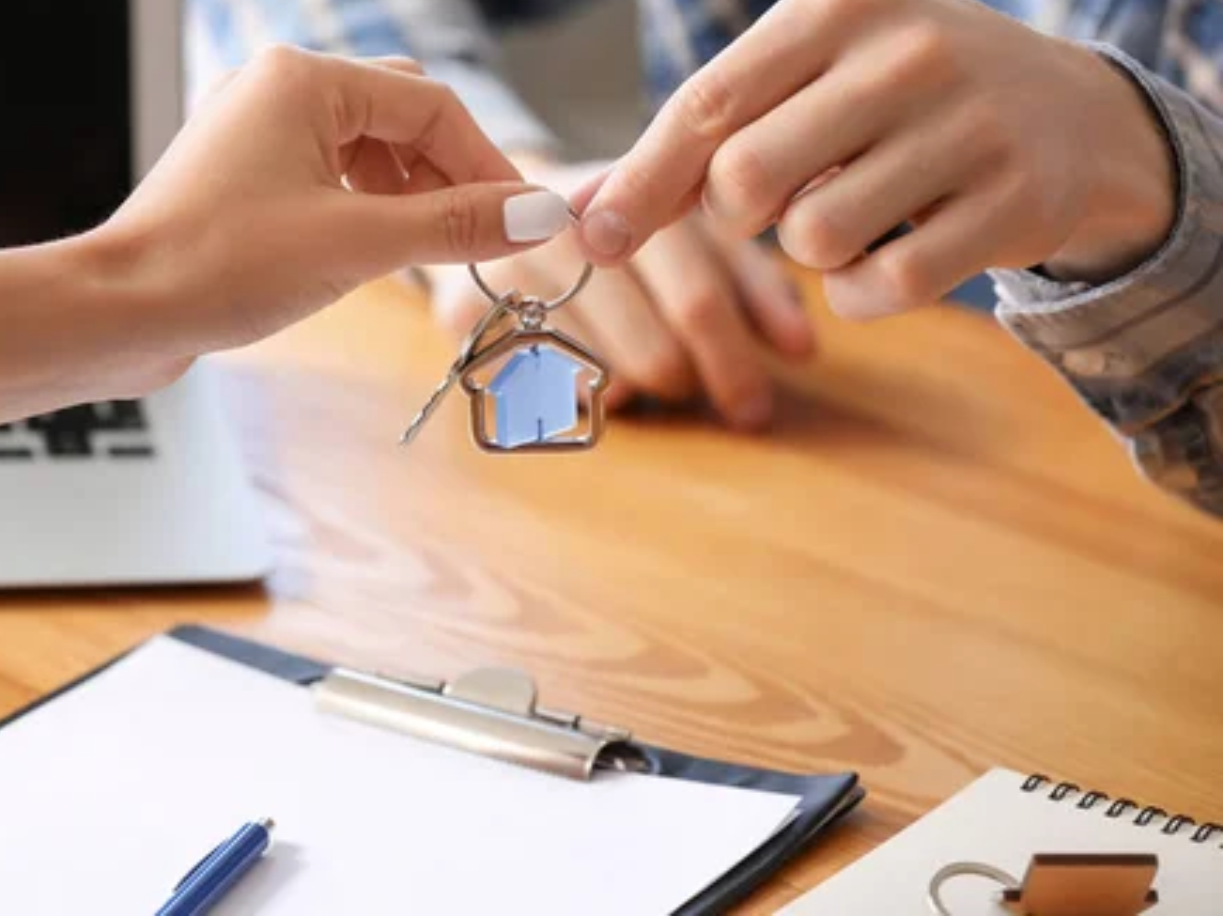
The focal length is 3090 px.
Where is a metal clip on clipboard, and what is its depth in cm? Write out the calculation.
Location: (483, 720)
Edges: (314, 686), (652, 759)
Apparent span = sqrt((652 - 314)**2 + (759 - 686)**2) = 346 px
Actual span ~ 9.7 cm
Depth = focal length * actual span / apparent span = 3090 * 9.7 / 346 = 86.6 cm
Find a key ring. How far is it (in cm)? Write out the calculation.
Location: (542, 302)
Edges: (483, 291), (593, 274)
Apparent span = sqrt((593 - 483)**2 + (291 - 274)**2) = 111 px
Actual span ~ 3.2 cm
Depth = focal length * actual span / apparent span = 3090 * 3.2 / 111 = 89.1 cm
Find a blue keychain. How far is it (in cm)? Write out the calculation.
Location: (525, 379)
Edges: (472, 269), (567, 449)
Apparent span = sqrt((567 - 472)**2 + (449 - 269)**2) = 204 px
Actual span ~ 5.9 cm
Depth = focal length * actual span / apparent span = 3090 * 5.9 / 204 = 89.4 cm
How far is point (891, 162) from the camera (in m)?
0.87
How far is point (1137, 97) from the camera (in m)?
0.94
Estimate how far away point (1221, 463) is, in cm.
99.9
